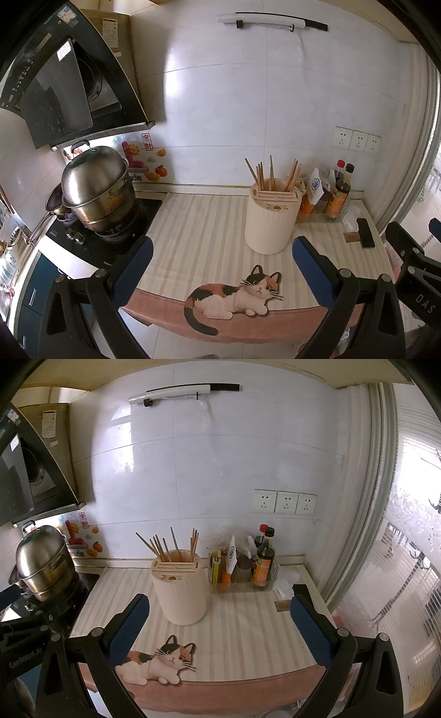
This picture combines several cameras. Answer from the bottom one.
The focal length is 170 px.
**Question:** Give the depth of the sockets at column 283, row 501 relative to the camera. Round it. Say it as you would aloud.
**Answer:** Fifty-nine centimetres

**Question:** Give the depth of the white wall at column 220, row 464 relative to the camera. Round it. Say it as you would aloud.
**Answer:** Fifty-one centimetres

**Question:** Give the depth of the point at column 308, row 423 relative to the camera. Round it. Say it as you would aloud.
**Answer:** Forty-two centimetres

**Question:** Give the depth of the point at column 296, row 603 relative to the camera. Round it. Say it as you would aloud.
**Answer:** Ten centimetres

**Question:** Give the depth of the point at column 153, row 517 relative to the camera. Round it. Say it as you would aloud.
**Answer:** Sixty-one centimetres

